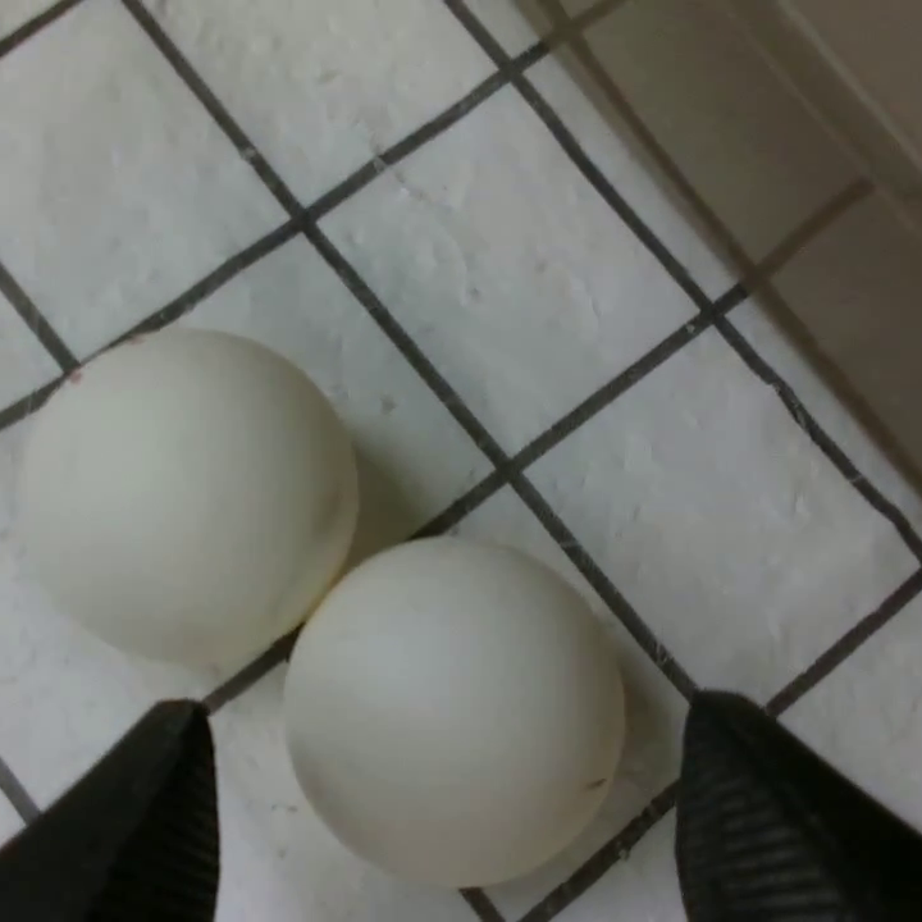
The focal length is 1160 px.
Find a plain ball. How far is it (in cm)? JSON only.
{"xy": [186, 482], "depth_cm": 12.3}
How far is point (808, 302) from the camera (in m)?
0.149
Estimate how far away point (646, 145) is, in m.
0.162
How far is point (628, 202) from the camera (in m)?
0.173
